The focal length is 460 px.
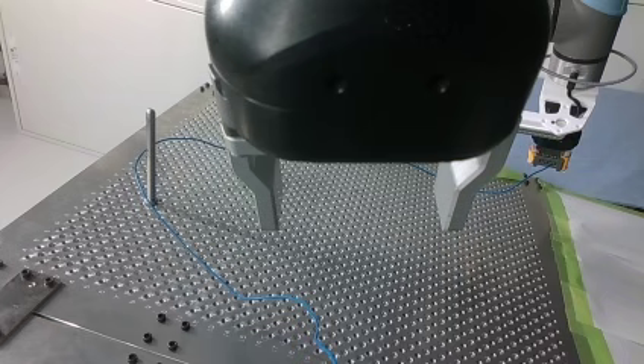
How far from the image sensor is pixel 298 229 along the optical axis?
73.4 cm

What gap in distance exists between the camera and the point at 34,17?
5.404 feet

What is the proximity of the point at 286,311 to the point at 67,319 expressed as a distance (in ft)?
0.817

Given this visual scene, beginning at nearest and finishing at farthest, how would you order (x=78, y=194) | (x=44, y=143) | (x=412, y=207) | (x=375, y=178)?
1. (x=78, y=194)
2. (x=412, y=207)
3. (x=375, y=178)
4. (x=44, y=143)

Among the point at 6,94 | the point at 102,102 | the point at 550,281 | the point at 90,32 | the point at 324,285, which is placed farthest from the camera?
the point at 6,94

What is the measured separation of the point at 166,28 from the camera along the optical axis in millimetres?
1543

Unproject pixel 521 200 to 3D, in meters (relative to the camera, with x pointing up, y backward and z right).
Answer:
(-0.010, -0.967, 0.406)

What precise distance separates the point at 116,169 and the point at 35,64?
132.5 cm

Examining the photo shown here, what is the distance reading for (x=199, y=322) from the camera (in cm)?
55.1

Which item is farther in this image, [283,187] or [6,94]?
[6,94]

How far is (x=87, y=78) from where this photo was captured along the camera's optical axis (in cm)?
172.6

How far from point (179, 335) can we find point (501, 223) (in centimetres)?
61.6

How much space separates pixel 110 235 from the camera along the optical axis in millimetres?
637

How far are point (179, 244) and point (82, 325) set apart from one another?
0.168 meters

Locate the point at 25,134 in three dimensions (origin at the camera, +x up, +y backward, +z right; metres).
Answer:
(0.261, -1.941, -1.268)

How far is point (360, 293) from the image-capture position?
646mm

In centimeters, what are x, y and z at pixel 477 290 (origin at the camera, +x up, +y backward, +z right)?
(-14.3, -70.4, 22.9)

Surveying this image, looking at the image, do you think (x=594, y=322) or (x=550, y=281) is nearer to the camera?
(x=594, y=322)

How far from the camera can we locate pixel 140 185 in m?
0.742

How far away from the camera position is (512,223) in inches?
34.75

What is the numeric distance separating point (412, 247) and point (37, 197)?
4.841 ft

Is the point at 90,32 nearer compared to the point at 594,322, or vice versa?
the point at 594,322

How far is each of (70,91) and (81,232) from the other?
1.395 m
